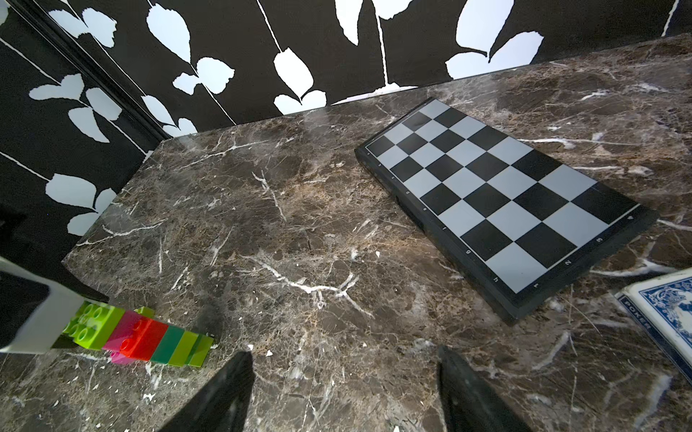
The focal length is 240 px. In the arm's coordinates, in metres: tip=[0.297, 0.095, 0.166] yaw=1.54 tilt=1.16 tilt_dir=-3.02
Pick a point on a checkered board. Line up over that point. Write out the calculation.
Checkered board: at (524, 221)
Spot straight below the gripper: (402, 398)
Gap right in the image ≈ 0.138 m
Gap up in the image ≈ 0.126 m
Image right, in the arm's axes = (cos(yaw), sin(yaw)) = (cos(1.54), sin(1.54)) = (0.031, 1.000)
Image up, in the arm's axes = (-sin(yaw), cos(yaw)) = (-1.000, 0.031)
Move = gap right * image right + gap up * image up = 0.138 * (0.031, 1.000) + 0.126 * (-1.000, 0.031) = (-0.122, 0.142) m
Goal = tip + move = (0.297, 0.095) + (-0.122, 0.142) = (0.175, 0.237) m
Distance to move = sqrt((-0.122)^2 + 0.142^2) = 0.187 m
Lined up before the move (within 0.02 m)? 0.187 >= 0.02, so no
